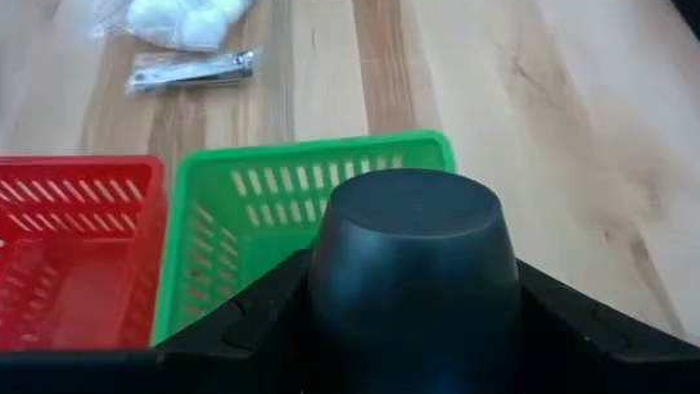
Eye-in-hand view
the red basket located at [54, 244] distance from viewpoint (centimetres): 21.9
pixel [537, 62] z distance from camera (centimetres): 26.7
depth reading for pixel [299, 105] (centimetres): 25.9
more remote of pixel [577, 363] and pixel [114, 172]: pixel [114, 172]
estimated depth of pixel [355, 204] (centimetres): 7.7
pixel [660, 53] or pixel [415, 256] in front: pixel [415, 256]
